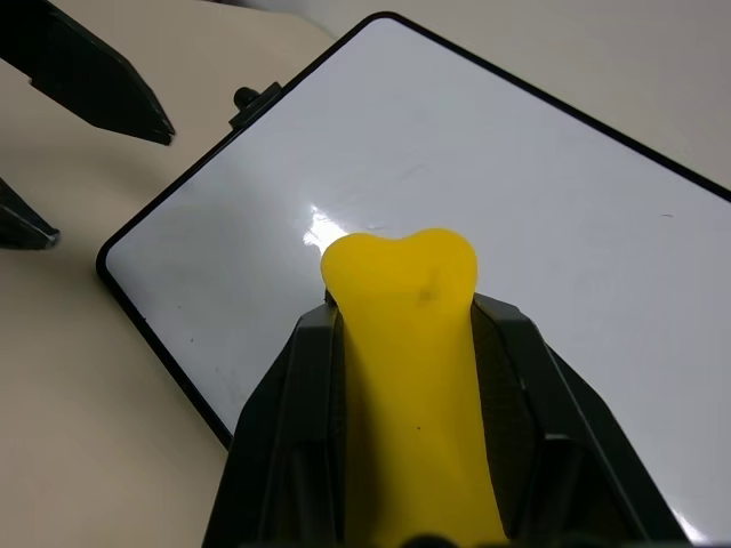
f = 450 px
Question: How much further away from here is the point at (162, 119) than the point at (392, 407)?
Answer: Something like 7.0cm.

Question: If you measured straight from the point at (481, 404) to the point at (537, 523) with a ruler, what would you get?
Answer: Somewhere around 2.3cm.

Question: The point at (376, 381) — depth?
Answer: It's about 8.9cm away.

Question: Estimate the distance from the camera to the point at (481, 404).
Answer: 8.6cm from the camera.

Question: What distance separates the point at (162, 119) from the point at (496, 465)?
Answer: About 15.1cm.

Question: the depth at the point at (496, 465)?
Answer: The camera is 7.7cm from the point at (496, 465).

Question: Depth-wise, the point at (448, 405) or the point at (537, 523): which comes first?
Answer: It's the point at (537, 523).

